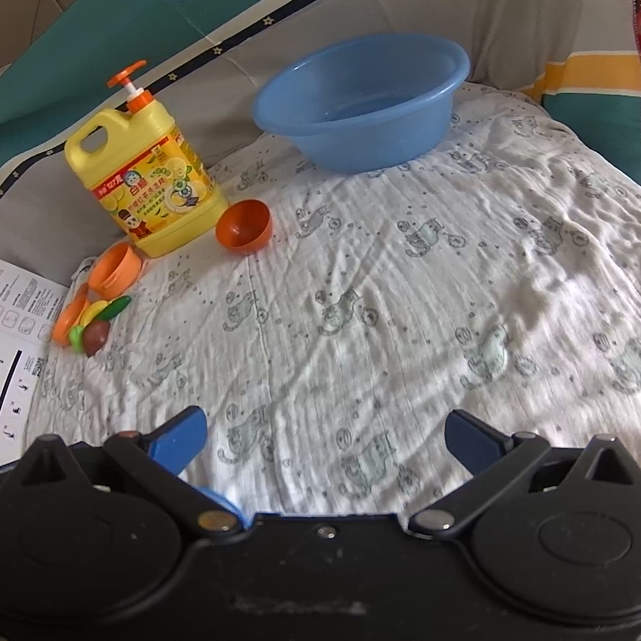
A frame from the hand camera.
(1) Can you estimate how wide the small orange bowl seen at <245, 224> actually is? [inches]
Solution: It measures about 2.6 inches.
(2) Tell me how far into the scene the small orange bowl seen at <245, 224> sits, measured from the camera. [inches]
Solution: About 16.3 inches.
